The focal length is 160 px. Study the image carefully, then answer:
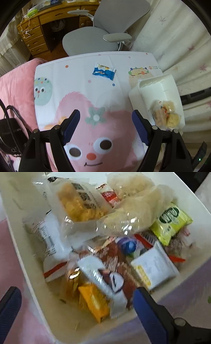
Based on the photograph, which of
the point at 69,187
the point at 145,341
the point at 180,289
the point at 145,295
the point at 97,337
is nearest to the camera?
the point at 145,295

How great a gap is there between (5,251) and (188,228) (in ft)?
1.046

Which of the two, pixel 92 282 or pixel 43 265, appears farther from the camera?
pixel 43 265

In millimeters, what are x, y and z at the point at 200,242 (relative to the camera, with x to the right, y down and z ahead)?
(155, -22, 227)

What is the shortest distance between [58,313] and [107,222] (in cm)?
13.0

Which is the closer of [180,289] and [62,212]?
[62,212]

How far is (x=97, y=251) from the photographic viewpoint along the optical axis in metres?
0.198

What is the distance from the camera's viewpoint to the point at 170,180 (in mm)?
218

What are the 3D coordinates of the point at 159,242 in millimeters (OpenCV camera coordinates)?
(74, -19, 213)

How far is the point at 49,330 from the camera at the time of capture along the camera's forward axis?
13.9 centimetres

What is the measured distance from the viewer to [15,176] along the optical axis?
253 millimetres

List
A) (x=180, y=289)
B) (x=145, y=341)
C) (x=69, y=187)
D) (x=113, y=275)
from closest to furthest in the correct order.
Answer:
(x=113, y=275)
(x=69, y=187)
(x=145, y=341)
(x=180, y=289)

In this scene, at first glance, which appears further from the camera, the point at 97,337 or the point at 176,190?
the point at 176,190

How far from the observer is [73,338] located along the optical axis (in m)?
0.154

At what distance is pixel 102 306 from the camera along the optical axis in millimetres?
194

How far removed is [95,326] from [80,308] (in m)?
0.041

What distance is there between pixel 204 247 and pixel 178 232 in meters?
0.050

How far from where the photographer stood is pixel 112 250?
0.194 m

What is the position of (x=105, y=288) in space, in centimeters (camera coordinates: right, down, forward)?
(0.1, 3.4, 17.8)

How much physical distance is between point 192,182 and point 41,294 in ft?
1.747

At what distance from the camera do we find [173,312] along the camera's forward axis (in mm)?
237

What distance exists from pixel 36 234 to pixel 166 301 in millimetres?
228

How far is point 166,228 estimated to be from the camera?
0.685 ft
